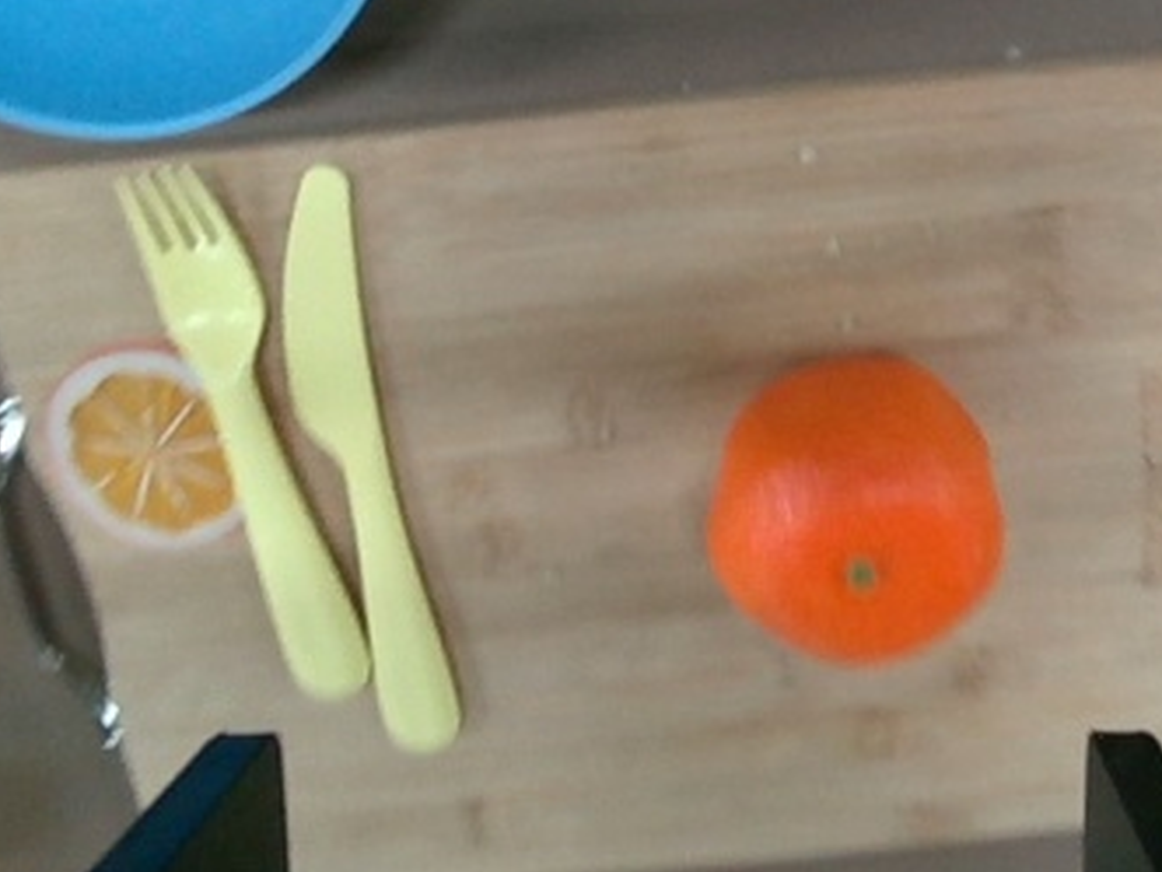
| the orange near <852, 516> est. width | 2.7 inches |
| depth reading for the yellow plastic fork | 13.3 inches |
